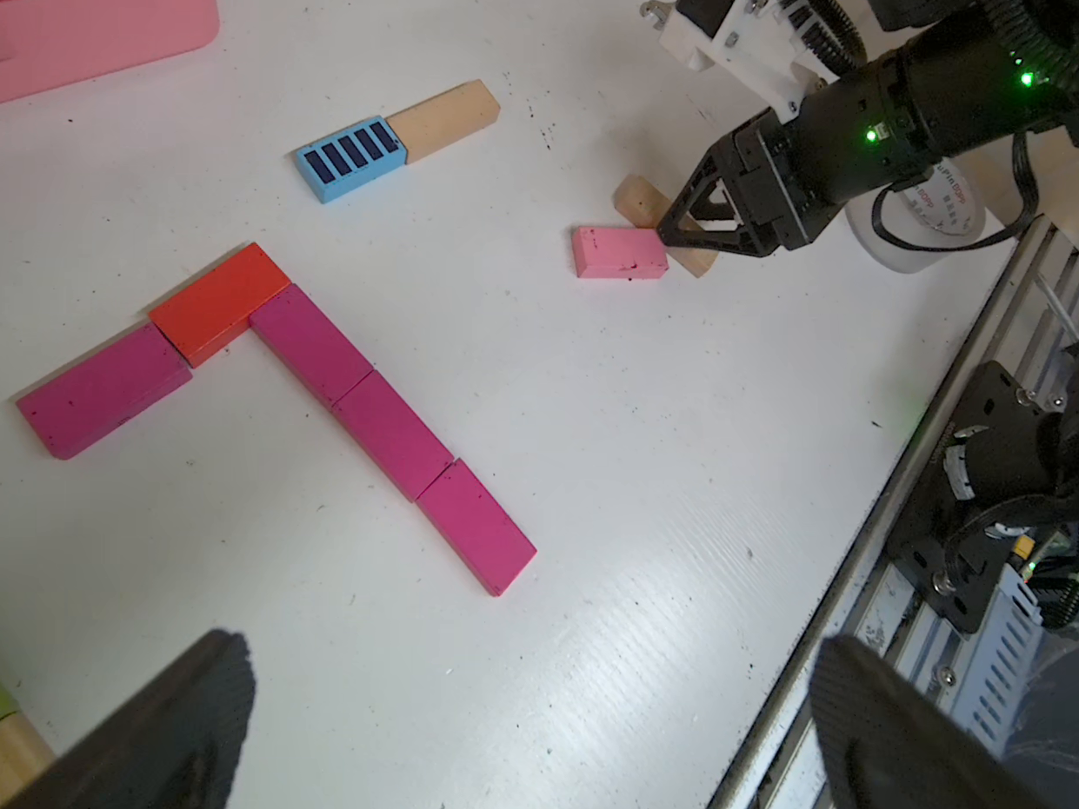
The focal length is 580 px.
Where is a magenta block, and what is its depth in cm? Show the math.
Position in the image: (105, 392)
Endpoints: (83, 356), (126, 421)
Size in pixels = sqrt((126 - 83)**2 + (421 - 356)**2) = 78 px
Real size ~ 3.4 cm
Depth = focal length * real size / size in pixels = 580 * 3.4 / 78 = 25.3 cm
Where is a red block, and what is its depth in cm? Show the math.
Position in the image: (218, 301)
Endpoints: (201, 275), (244, 330)
Size in pixels = sqrt((244 - 201)**2 + (330 - 275)**2) = 70 px
Real size ~ 3.4 cm
Depth = focal length * real size / size in pixels = 580 * 3.4 / 70 = 28.2 cm
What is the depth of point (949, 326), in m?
0.462
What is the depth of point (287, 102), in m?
0.350
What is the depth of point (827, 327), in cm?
42.0
